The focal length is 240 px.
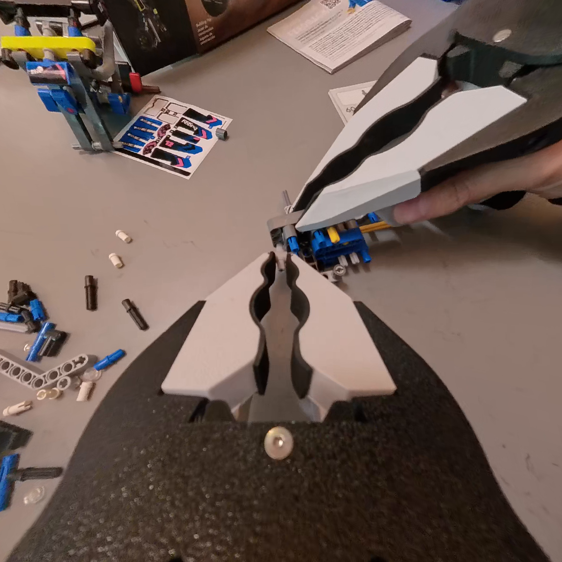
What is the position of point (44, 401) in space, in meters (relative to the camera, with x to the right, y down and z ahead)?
(-0.138, 0.070, 0.138)

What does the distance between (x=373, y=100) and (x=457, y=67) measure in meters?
0.04

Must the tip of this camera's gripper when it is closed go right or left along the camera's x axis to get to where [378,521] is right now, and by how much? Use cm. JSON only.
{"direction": "right", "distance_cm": 1.7}

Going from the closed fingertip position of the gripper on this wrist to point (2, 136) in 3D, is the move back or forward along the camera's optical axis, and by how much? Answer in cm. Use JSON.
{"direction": "forward", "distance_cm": 5.7}

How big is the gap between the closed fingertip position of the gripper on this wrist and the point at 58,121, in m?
0.25

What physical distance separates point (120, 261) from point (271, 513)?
6.94 inches

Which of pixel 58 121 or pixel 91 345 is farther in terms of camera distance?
pixel 58 121

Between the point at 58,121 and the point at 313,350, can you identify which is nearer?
the point at 313,350

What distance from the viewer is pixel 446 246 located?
7.00 inches

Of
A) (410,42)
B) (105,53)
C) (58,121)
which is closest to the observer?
(105,53)

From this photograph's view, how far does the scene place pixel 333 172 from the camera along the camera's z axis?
13.3 centimetres

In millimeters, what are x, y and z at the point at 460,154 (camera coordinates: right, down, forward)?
(71, -50, 94)

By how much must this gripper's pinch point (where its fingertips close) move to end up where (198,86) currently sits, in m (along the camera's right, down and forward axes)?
(-0.083, -0.181, 0.085)

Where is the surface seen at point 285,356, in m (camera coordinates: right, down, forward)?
(0.003, 0.048, 0.149)

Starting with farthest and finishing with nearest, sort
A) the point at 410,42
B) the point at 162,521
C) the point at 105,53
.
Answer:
1. the point at 410,42
2. the point at 105,53
3. the point at 162,521

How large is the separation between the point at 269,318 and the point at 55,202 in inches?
7.61

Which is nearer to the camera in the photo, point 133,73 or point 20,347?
point 20,347

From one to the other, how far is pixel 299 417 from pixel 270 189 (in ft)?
0.55

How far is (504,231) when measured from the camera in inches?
7.19

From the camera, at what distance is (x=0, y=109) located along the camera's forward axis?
0.22 m

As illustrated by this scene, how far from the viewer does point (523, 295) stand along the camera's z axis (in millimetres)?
164

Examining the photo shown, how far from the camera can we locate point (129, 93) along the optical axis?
232 mm

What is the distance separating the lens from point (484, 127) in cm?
9.2

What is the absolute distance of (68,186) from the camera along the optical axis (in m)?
0.19

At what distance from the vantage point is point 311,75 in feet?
0.81

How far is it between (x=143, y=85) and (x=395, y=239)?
0.28 metres

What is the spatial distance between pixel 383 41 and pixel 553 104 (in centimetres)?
27.8
